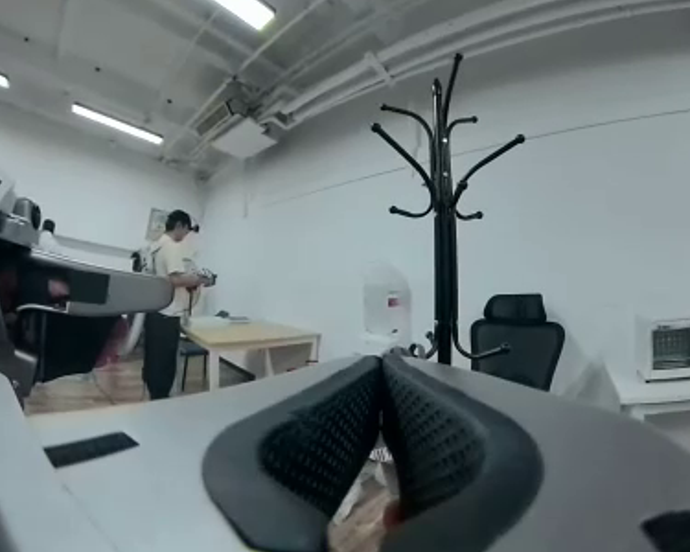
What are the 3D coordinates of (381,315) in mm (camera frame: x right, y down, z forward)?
(254, 282, 1969)

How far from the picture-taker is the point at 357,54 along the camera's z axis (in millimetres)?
2285

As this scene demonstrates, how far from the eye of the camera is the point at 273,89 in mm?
2621

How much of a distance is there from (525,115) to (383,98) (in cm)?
143.2

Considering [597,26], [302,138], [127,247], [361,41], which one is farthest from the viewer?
[127,247]

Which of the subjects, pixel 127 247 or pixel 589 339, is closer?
pixel 589 339

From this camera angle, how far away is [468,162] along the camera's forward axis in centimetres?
178.8

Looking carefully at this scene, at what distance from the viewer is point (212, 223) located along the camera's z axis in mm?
4761

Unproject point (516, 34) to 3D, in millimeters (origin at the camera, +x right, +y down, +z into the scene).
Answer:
(1095, -1543, 1169)

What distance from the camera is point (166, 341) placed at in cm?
237.7

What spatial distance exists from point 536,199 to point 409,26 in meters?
2.024

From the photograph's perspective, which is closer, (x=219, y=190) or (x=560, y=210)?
(x=560, y=210)

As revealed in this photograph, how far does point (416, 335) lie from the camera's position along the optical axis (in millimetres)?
1998

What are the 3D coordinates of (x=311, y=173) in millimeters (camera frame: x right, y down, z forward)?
(-392, -1130, 2990)

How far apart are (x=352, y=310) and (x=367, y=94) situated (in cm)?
219.4

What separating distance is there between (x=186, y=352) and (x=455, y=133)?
11.494 ft

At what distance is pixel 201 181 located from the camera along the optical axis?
506.1 centimetres

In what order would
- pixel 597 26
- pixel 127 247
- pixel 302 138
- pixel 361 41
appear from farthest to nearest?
pixel 127 247
pixel 302 138
pixel 361 41
pixel 597 26

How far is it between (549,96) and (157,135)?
440.2cm

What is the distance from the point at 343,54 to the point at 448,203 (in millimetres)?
2676

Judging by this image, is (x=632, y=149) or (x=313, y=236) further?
(x=313, y=236)

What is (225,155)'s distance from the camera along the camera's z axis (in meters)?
4.362

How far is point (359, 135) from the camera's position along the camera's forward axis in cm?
254.8
